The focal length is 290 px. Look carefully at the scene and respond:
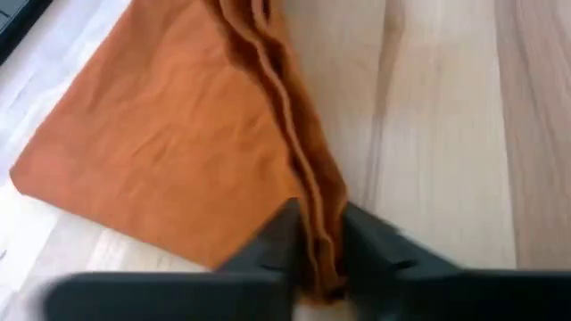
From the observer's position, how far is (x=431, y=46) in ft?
0.453

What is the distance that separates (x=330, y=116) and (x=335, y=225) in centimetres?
5.9

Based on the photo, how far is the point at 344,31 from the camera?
0.162 m

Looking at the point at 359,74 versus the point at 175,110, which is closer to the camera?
the point at 359,74

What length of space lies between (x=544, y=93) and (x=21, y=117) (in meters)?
0.374

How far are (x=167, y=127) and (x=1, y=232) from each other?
13.7 cm

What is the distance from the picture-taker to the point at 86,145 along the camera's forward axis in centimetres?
18.1

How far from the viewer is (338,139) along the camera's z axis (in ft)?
0.429

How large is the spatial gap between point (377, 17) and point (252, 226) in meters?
0.131

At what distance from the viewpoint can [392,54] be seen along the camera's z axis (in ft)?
0.473

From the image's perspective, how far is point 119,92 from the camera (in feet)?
0.637

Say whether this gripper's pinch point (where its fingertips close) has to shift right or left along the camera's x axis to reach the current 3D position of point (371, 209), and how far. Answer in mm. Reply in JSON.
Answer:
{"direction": "right", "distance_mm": 22}

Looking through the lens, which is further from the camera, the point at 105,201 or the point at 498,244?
the point at 105,201

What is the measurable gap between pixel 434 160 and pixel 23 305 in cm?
21.9

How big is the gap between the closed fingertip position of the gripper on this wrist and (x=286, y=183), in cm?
2.3

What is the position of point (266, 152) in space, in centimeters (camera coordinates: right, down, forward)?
(-1.0, -0.5, 13.7)

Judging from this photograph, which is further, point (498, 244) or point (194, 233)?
point (194, 233)

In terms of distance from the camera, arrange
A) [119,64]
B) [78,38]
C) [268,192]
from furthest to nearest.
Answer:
[78,38] > [119,64] > [268,192]

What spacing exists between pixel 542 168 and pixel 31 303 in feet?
0.795

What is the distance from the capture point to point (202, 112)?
0.538 feet

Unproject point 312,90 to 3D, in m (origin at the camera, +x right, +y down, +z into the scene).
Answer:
(0.013, -0.038, 0.150)

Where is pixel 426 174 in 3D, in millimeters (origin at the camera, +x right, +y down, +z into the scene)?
(54, 4, 111)

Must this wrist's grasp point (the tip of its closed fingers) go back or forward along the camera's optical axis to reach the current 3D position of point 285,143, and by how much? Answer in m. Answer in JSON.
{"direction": "forward", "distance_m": 0.025}

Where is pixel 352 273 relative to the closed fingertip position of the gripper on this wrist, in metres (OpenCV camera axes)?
(0.008, 0.011, -0.031)

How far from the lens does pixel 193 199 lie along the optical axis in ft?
0.463

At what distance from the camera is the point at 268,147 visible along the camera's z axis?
13.8cm

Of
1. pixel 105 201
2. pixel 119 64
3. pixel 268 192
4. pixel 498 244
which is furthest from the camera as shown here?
pixel 119 64
